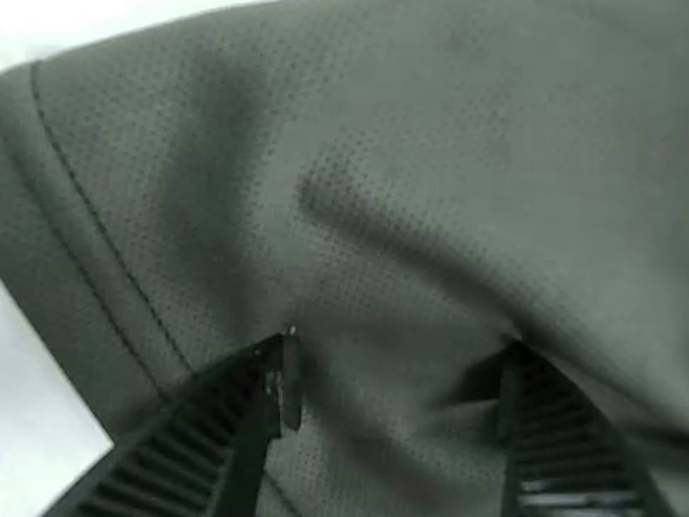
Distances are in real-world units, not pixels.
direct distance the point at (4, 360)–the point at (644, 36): 13 cm.
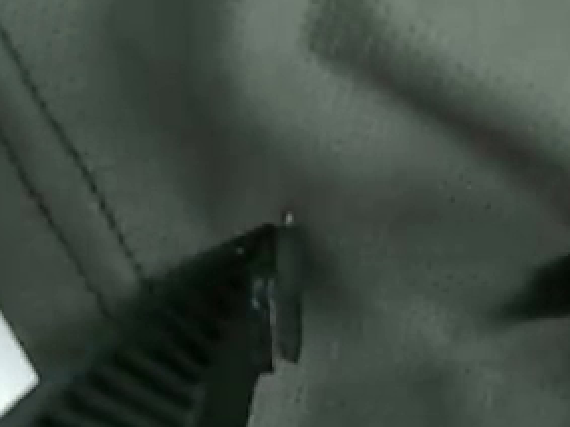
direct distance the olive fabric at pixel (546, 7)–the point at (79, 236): 7 cm.
